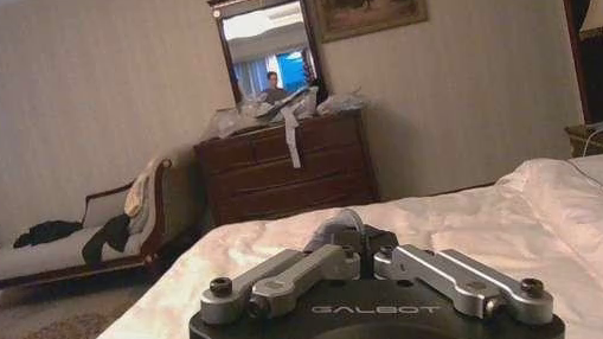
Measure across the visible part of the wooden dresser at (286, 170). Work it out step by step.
True size ≈ 114.5 cm
Opposite edges: (206, 185), (368, 155)
Size in pixels = √((368 − 206)² + (185 − 155)²) = 165 px
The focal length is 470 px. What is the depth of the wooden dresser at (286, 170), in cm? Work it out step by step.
Depth = focal length × true size / size in pixels = 470 × 114.5 / 165 = 326.2 cm
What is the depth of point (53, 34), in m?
3.75
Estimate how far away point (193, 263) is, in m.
1.40
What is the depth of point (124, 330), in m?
1.03
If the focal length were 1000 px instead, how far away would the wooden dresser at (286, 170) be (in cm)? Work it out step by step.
Depth = focal length × true size / size in pixels = 1000 × 114.5 / 165 = 693.9 cm
